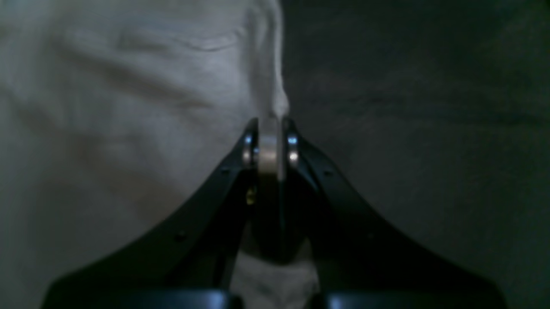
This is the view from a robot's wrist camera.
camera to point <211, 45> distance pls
It's roughly 164 mm from the lens.
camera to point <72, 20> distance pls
It's roughly 160 mm from the lens.
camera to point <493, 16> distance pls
It's roughly 182 mm from the lens.
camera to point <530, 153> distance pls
It's roughly 174 mm from the lens.
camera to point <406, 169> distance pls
It's roughly 166 mm from the lens.
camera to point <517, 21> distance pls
It's roughly 183 mm from the lens.
